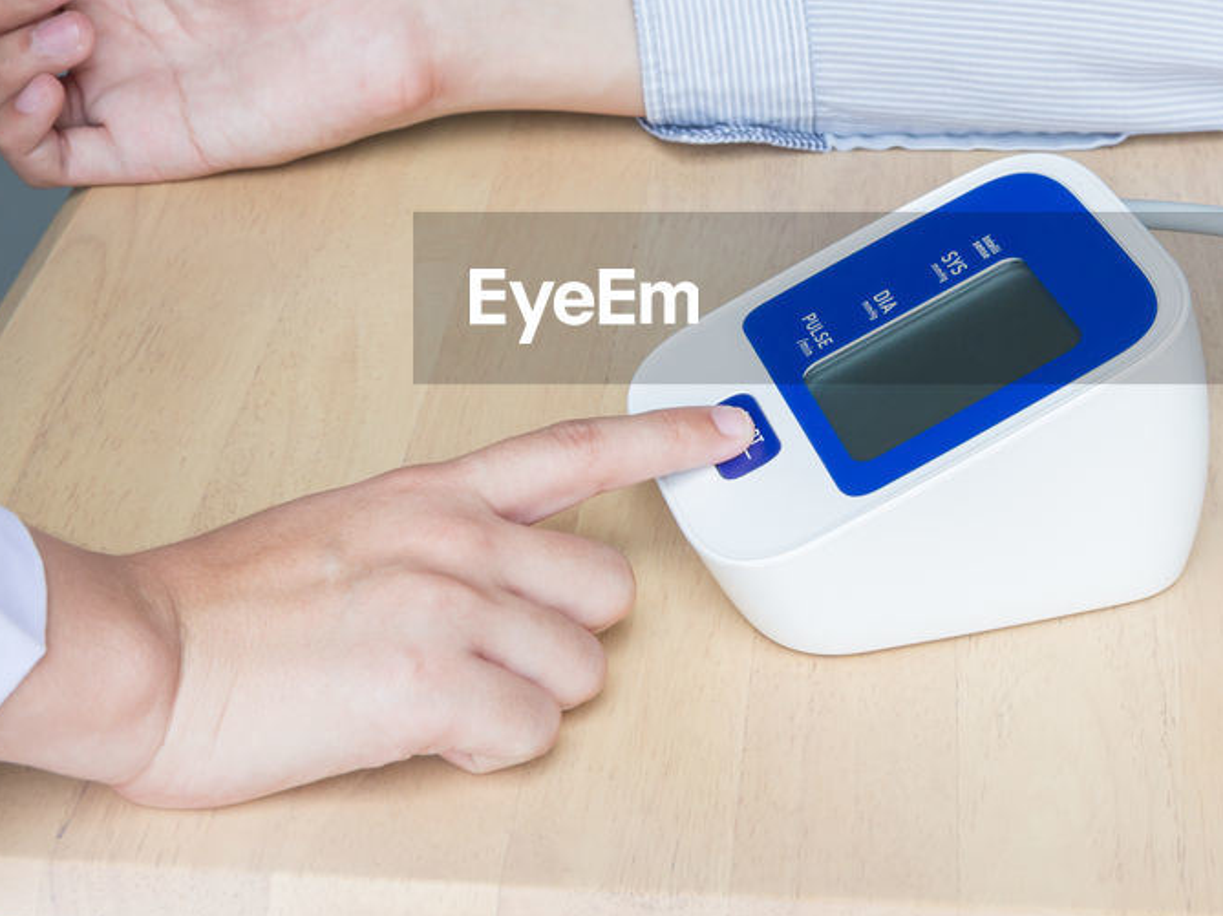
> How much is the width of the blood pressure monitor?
About 10.2 centimeters.
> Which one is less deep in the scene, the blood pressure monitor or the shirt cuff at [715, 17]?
The blood pressure monitor.
